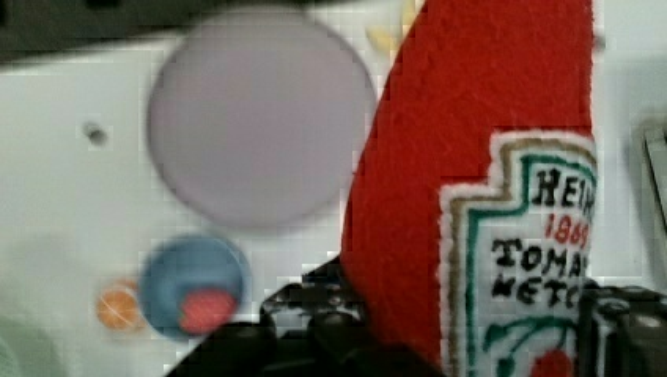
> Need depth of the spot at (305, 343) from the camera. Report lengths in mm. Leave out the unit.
107
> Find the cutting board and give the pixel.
no cutting board visible
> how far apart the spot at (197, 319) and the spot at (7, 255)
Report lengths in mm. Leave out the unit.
214
